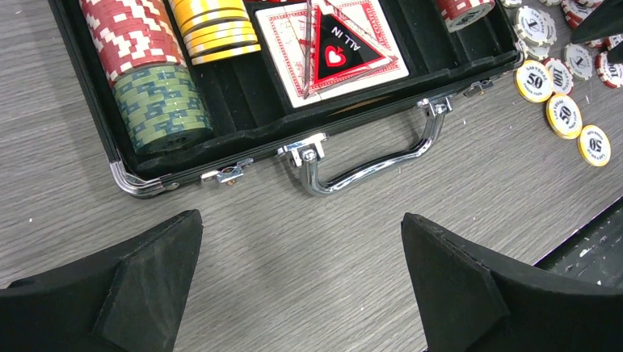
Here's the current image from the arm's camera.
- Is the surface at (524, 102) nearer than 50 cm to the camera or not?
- yes
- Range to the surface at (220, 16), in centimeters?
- 18.3 cm
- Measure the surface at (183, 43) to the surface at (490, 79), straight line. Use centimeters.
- 21.5 cm
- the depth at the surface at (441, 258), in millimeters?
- 106 mm
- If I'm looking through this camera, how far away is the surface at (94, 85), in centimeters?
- 16.9 cm
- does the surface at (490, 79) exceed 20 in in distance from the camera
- no
